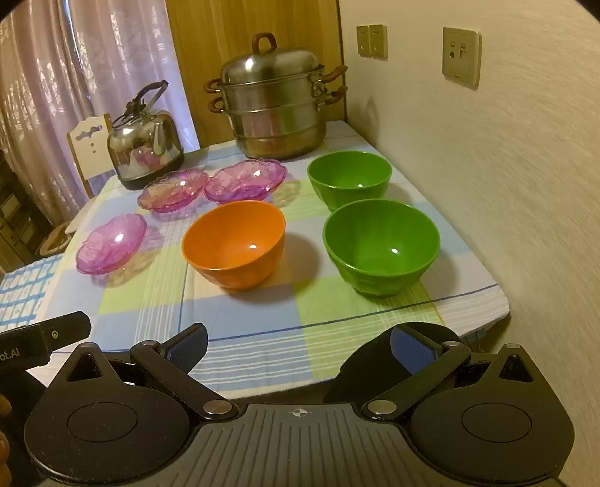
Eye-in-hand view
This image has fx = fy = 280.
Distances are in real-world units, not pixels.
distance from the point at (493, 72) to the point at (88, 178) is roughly 208.4 cm
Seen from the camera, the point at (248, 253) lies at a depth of 42.9 cm.
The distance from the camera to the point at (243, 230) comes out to 43.2 cm.
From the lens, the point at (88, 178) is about 144.2 cm away.
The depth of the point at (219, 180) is 59.1 cm.
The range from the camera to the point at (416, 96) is 43.6 cm.
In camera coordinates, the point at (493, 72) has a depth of 23.2 cm.
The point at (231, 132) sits 82.6 cm from the camera.
